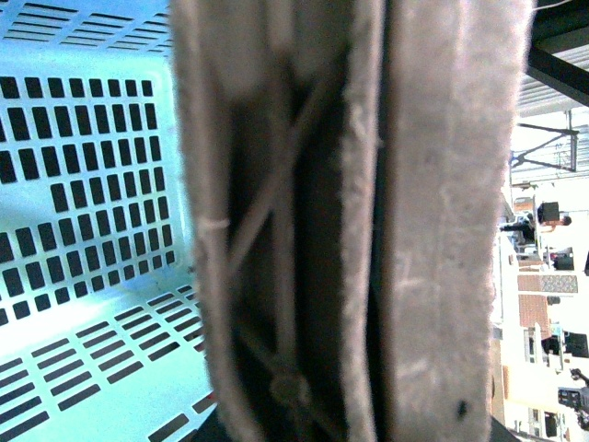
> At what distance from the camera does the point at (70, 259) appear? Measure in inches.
11.2 in
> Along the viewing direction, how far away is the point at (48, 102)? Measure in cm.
24.9 cm
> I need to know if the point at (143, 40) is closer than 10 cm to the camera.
Nope
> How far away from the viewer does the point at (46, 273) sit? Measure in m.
0.276 m
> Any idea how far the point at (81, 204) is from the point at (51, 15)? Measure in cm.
13.6 cm
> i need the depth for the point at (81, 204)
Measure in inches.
11.1 in
